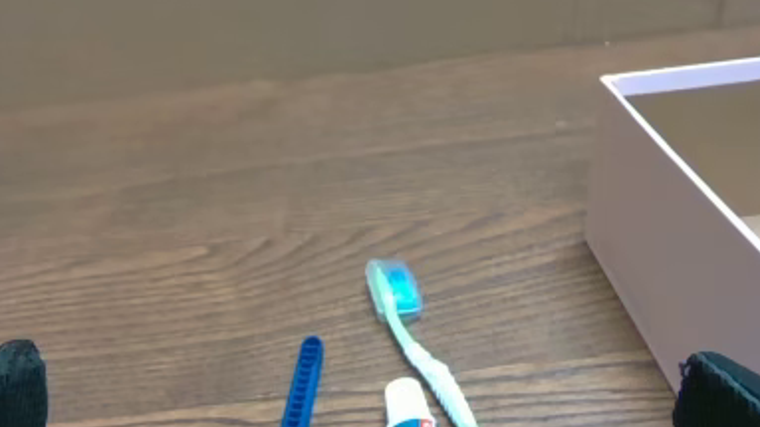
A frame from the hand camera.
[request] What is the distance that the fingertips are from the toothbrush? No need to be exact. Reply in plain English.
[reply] The toothbrush is located 0.24 metres from the end effector's fingertips.
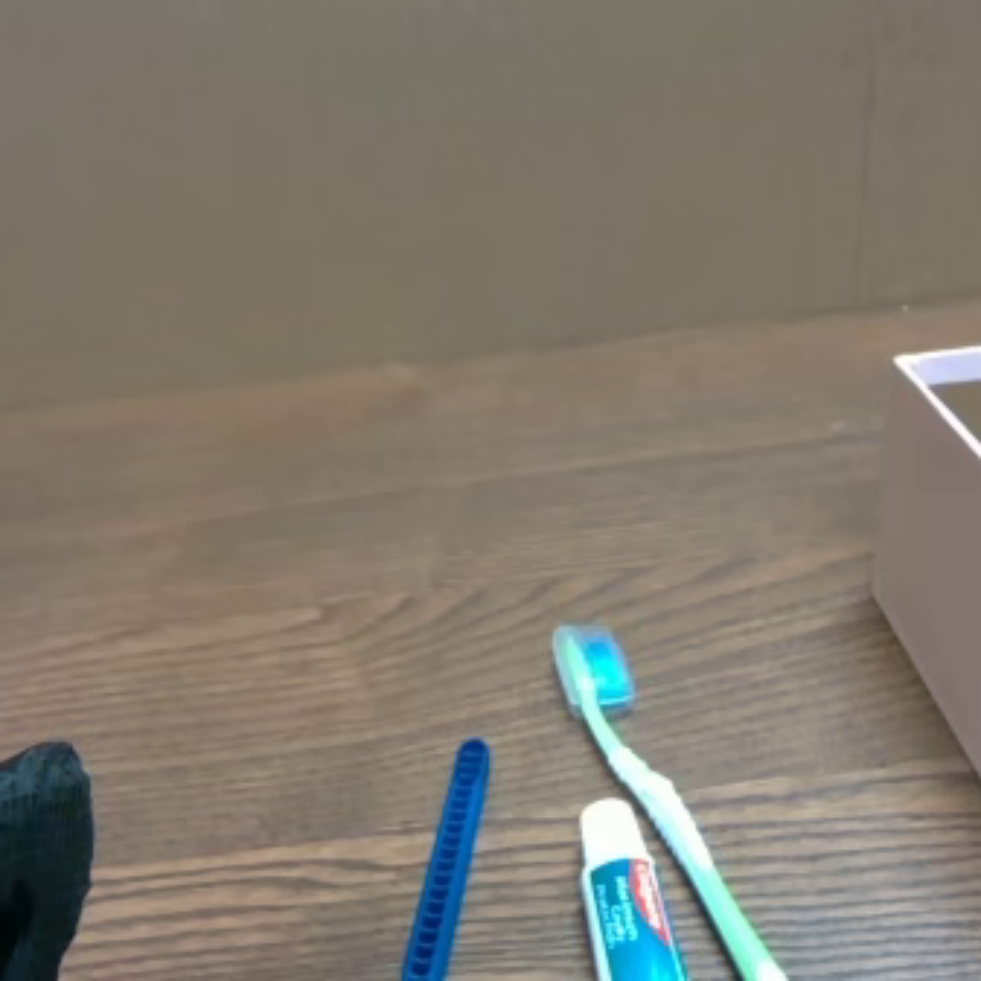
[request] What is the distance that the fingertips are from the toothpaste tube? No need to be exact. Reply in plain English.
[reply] The toothpaste tube is located 0.17 metres from the end effector's fingertips.
